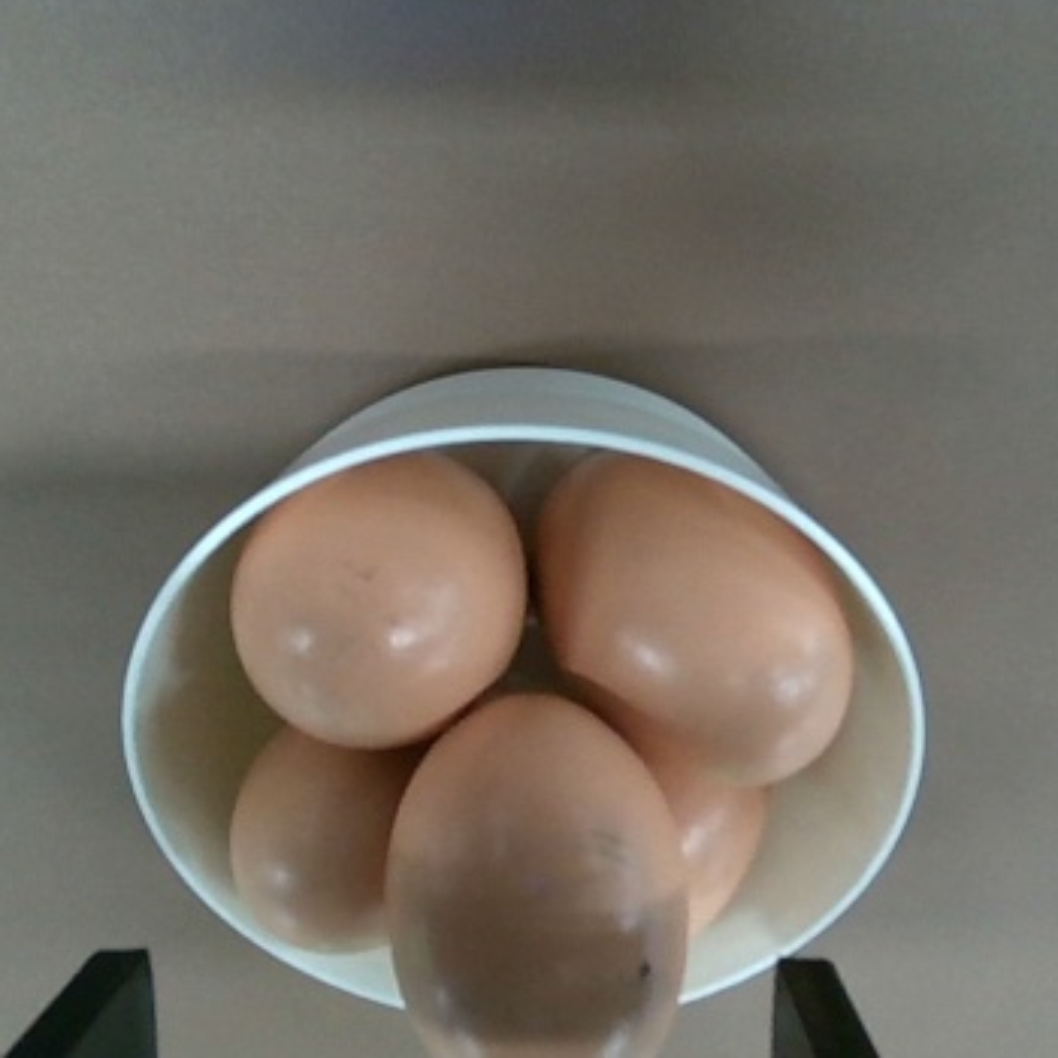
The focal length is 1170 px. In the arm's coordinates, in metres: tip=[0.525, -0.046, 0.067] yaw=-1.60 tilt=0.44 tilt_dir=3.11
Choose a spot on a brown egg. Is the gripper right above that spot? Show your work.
Brown egg: at (379, 584)
Going straight down, the gripper lands at: (474, 992)
Gap right in the image ~ -0.012 m
Gap up in the image ~ 0.052 m
Image right, in the arm's axes = (cos(yaw), sin(yaw)) = (cos(-1.60), sin(-1.60)) = (-0.029, -1.000)
Image up, in the arm's axes = (-sin(yaw), cos(yaw)) = (1.000, -0.029)
Move = gap right * image right + gap up * image up = -0.012 * (-0.029, -1.000) + 0.052 * (1.000, -0.029) = (0.052, 0.010) m
Target = tip + move = (0.525, -0.046) + (0.052, 0.010) = (0.577, -0.036) m
Length of the move = sqrt(0.052**2 + 0.010**2) = 0.053 m
Lined up (within 0.02 m)? 0.053 >= 0.02, so no
